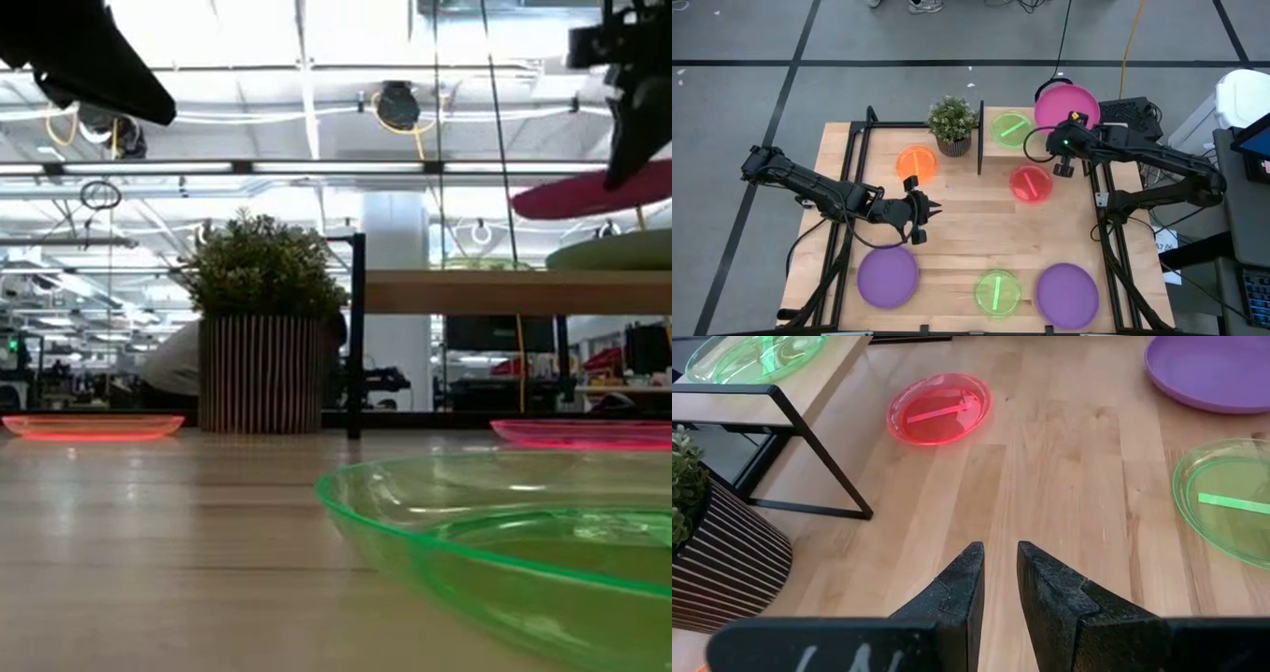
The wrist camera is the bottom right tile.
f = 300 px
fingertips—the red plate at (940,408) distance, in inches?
15.5 inches
